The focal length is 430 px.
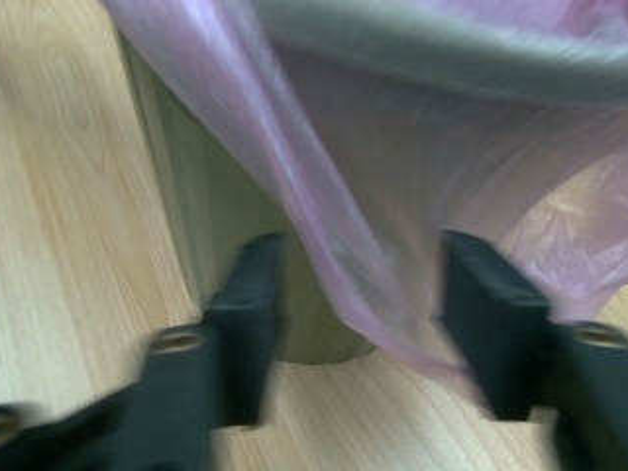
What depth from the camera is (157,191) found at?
297 mm

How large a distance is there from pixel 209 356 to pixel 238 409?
0.017 m

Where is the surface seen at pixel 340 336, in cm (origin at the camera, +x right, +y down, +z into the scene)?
(1.4, 5.1, 21.5)

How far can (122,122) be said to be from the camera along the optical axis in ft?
1.095

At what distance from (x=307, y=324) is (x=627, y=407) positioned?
0.160 m

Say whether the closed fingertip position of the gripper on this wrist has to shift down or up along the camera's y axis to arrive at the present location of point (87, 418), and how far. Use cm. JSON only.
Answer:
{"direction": "down", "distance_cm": 1.9}

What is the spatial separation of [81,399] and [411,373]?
17.2 centimetres

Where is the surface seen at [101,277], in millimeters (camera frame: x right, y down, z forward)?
(-122, 24, 249)

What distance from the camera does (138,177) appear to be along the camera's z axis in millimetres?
301

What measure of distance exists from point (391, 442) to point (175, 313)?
13.6 cm

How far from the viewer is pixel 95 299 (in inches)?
9.45

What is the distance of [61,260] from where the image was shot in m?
0.252

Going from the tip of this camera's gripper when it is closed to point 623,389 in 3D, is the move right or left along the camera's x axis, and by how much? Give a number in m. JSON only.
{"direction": "right", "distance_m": 0.027}

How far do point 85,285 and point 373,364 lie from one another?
0.557 ft

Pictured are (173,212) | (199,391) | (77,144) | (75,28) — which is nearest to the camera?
(199,391)

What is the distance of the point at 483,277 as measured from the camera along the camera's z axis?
0.077m

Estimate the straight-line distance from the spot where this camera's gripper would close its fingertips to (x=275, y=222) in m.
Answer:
0.045

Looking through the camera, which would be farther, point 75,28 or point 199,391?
point 75,28

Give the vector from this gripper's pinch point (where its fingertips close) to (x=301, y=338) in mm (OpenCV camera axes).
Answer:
(-19, 45, 103)

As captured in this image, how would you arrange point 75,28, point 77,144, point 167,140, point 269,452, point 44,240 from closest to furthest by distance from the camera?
point 167,140 < point 269,452 < point 44,240 < point 77,144 < point 75,28

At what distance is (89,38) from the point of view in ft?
1.304

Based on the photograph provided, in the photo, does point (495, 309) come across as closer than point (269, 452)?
Yes

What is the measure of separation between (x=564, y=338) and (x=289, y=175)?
0.204ft

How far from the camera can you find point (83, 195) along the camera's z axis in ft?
0.932

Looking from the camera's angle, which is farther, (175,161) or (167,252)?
(167,252)

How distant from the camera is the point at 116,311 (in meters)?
0.239

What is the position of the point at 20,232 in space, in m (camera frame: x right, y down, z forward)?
(-0.174, -0.002, 0.258)
